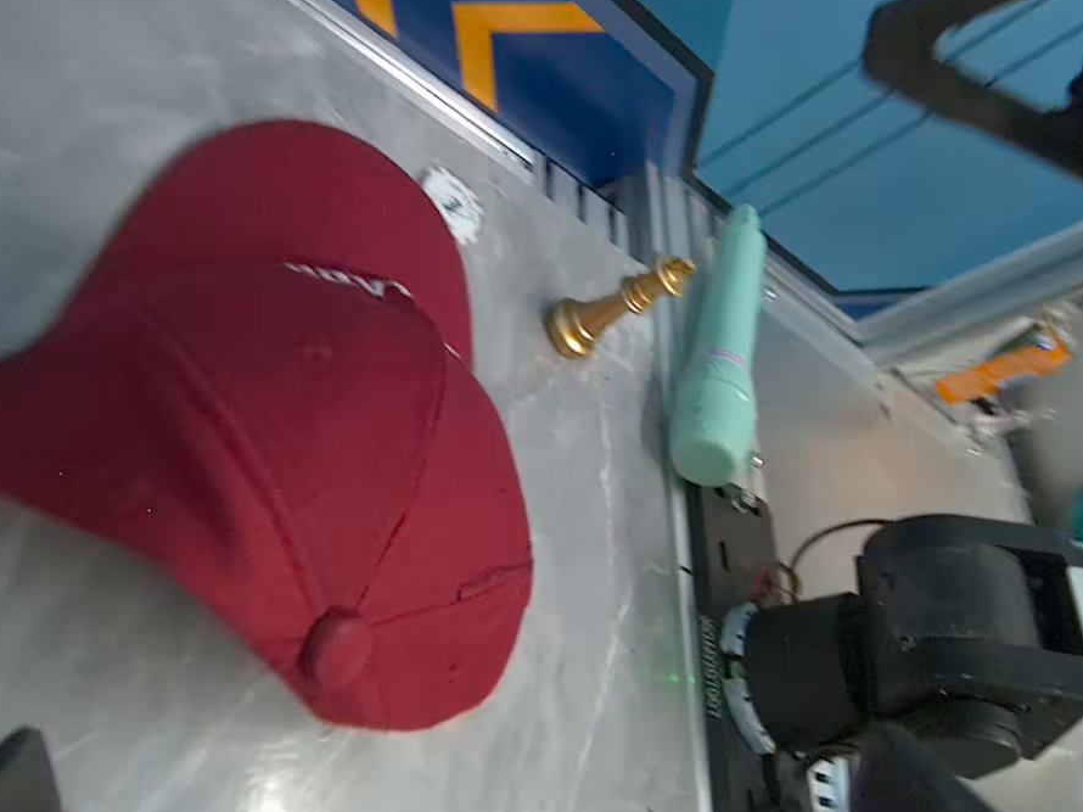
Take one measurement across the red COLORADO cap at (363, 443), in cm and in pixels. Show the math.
Physical span ≈ 16.8 cm
Opposite edges: (93, 268), (529, 550)
Apparent span = √((529 - 93)² + (550 - 268)²) = 519 px
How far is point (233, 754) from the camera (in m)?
0.247
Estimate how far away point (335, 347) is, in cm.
20.0
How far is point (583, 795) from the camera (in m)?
0.328
